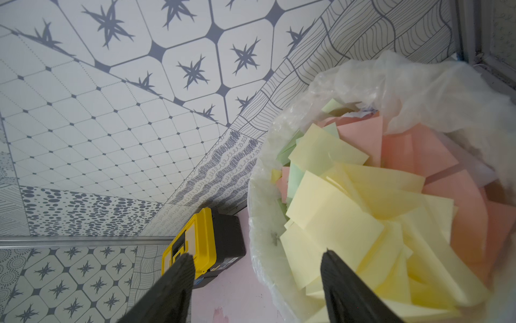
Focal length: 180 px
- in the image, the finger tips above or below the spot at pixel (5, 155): below
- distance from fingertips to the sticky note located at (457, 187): 15.0 cm
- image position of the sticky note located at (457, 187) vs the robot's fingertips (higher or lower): higher
